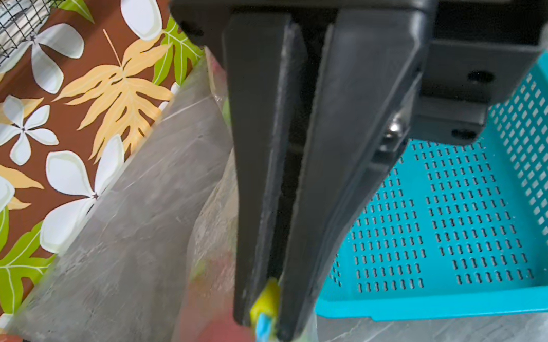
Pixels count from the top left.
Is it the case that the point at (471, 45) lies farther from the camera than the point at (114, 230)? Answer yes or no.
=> No.
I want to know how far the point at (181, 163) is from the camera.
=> In this image, the depth of the point at (181, 163) is roughly 596 millimetres.
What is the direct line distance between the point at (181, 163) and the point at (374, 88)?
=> Measured point to point, the point at (181, 163) and the point at (374, 88) are 548 millimetres apart.
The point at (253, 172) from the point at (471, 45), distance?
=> The estimated distance from the point at (471, 45) to the point at (253, 172) is 67 millimetres.
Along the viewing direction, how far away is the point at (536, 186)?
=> By my estimate, the point at (536, 186) is 368 millimetres from the camera.
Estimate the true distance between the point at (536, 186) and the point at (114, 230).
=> From the point at (536, 186) to the point at (114, 230) it is 573 millimetres.
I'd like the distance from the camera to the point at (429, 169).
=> The camera is separated from the point at (429, 169) by 444 millimetres.
